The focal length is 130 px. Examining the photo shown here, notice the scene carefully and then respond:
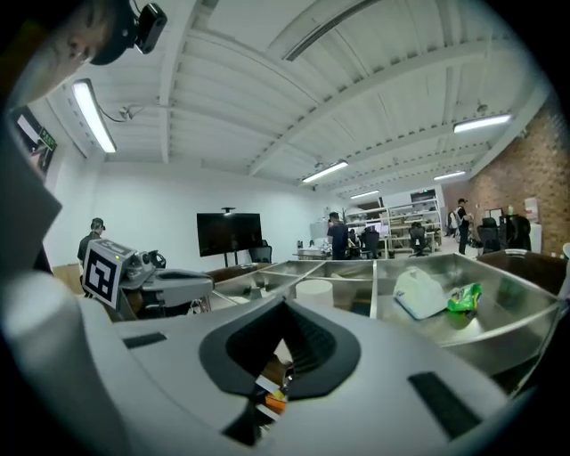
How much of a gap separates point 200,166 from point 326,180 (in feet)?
12.129

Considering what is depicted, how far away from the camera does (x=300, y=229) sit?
4007 millimetres

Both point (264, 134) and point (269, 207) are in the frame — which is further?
point (269, 207)

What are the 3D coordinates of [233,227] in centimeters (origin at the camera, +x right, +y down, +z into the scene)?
(-94.3, 0.3, 237.7)

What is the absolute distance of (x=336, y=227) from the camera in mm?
2149

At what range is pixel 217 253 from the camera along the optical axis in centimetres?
214.0

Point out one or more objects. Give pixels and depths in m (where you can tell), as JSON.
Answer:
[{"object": "pouch", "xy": [420, 292]}, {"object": "packet", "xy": [463, 296]}, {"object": "mug", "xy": [314, 289], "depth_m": 0.252}]

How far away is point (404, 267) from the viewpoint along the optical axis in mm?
408

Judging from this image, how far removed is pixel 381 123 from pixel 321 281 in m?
2.904

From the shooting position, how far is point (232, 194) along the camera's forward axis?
2856 millimetres

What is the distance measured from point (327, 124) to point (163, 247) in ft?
11.669

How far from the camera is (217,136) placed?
1.891 m

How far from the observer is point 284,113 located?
1.616m

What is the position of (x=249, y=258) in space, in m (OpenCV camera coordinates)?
(-0.823, 0.730, 3.031)

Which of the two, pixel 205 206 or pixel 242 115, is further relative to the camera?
pixel 205 206

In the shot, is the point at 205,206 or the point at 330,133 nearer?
the point at 330,133

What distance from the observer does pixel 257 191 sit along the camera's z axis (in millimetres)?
3251

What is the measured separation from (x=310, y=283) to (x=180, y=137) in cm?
279.3
